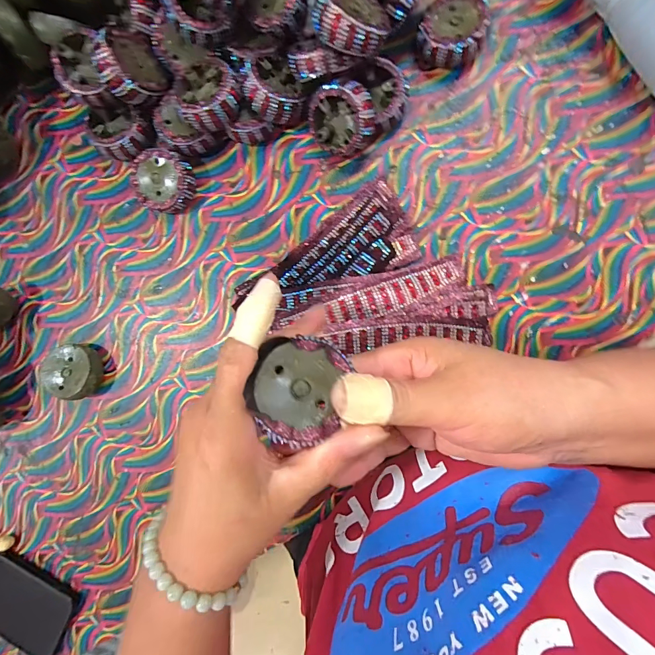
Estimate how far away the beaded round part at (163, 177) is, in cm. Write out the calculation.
Opposite edges: (164, 148), (164, 213)
Actual size ≈ 5.9 cm
Size in pixels = 213 - 148 = 65 px
Focal length ≈ 370 px
Depth = focal length · actual size / size in pixels = 370 · 5.9 / 65 = 33.6 cm
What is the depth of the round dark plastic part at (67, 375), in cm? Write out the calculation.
Opposite edges: (37, 372), (104, 372)
Actual size ≈ 6.3 cm
Size in pixels = 104 - 37 = 67 px
Depth = focal length · actual size / size in pixels = 370 · 6.3 / 67 = 34.8 cm
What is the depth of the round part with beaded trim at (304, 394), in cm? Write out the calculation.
Opposite edges: (298, 335), (297, 452)
Actual size ≈ 5.8 cm
Size in pixels = √((298 - 297)² + (452 - 335)²) = 117 px
Depth = focal length · actual size / size in pixels = 370 · 5.8 / 117 = 18.3 cm
